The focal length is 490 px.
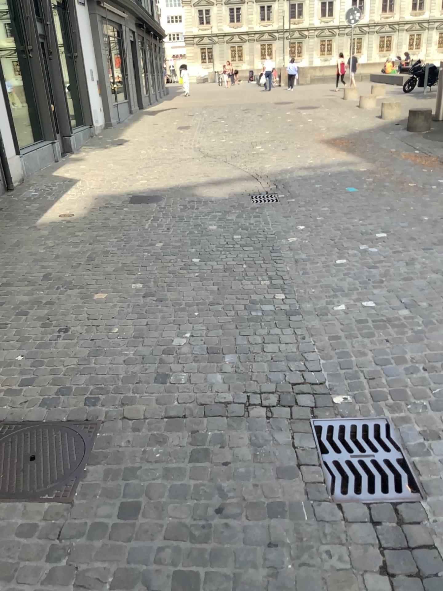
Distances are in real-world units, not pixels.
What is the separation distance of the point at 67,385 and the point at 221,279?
1686 mm

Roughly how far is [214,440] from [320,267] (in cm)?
227

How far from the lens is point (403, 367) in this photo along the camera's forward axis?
2.74 m

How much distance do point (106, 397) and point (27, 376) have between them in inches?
21.4

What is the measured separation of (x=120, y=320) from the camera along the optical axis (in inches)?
134

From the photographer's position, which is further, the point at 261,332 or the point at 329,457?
the point at 261,332

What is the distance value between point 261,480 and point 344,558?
0.45m

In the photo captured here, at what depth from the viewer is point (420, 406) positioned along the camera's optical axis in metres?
2.44

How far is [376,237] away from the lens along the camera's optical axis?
4.73m

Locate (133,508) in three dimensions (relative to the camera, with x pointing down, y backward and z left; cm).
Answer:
(86, -192, 34)

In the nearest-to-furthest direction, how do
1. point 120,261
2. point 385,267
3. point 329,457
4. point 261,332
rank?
point 329,457
point 261,332
point 385,267
point 120,261

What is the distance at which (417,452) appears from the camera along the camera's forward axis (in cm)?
216

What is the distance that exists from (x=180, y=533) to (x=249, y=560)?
0.27 meters

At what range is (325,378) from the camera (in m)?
2.72

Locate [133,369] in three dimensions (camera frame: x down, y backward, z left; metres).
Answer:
(0.47, -2.85, 0.51)

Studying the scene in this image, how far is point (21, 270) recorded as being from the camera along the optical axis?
14.3 ft

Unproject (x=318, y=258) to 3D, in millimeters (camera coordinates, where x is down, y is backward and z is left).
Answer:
(-272, -4375, -876)

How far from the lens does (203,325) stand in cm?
330

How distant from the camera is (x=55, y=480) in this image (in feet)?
6.81

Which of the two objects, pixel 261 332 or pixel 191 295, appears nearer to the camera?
pixel 261 332

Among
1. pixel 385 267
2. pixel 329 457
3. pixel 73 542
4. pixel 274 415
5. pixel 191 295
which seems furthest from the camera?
pixel 385 267

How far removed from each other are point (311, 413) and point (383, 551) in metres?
0.80

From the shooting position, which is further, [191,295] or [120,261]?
[120,261]
